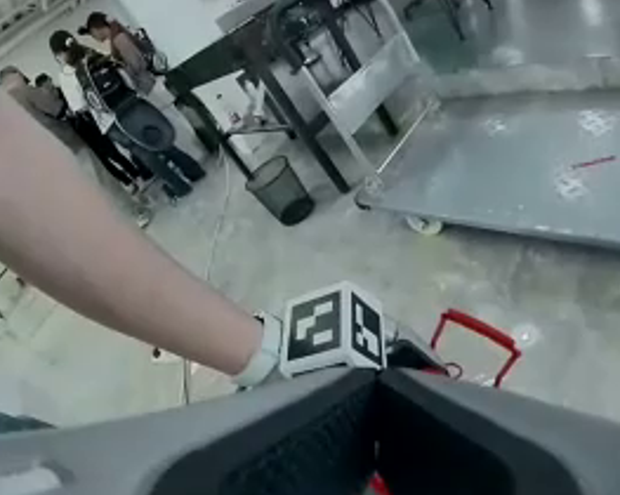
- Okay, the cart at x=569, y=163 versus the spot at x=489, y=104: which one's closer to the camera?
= cart at x=569, y=163
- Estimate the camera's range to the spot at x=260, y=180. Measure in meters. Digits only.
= 1.66
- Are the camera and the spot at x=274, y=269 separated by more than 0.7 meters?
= Yes.
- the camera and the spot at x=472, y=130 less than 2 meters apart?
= Yes.
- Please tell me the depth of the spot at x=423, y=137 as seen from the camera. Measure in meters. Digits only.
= 1.25
